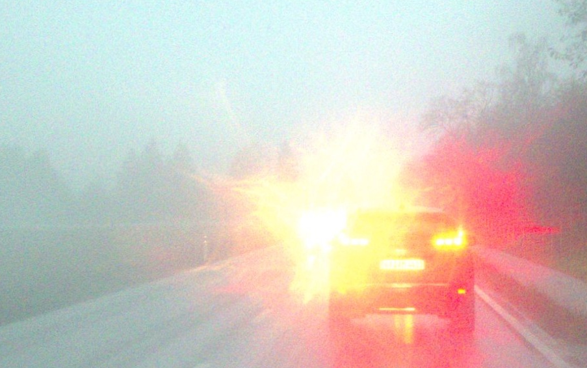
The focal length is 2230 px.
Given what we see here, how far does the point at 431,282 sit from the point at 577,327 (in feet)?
7.56

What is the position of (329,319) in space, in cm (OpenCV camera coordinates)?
(41, 153, 2538)

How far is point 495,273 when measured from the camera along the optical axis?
2552 centimetres

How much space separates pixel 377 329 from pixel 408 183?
1706mm

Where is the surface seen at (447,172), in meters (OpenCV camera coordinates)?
(1.75, -0.14, 25.28)

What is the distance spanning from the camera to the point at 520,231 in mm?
25540

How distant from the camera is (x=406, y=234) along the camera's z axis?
25.5 m

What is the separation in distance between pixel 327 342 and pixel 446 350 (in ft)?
4.46

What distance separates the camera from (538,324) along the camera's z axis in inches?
997

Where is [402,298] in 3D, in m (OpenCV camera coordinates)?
(1.25, 1.30, 25.44)

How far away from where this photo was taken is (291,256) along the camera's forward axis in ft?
83.6

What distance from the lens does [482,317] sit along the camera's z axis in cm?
2544

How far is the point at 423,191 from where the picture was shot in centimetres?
2551

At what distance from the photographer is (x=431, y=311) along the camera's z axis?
84.7 feet

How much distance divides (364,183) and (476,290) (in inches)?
69.9

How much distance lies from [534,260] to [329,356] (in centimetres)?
260

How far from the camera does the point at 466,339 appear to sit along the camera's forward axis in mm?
25460

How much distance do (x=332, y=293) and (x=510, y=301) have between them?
2054 millimetres
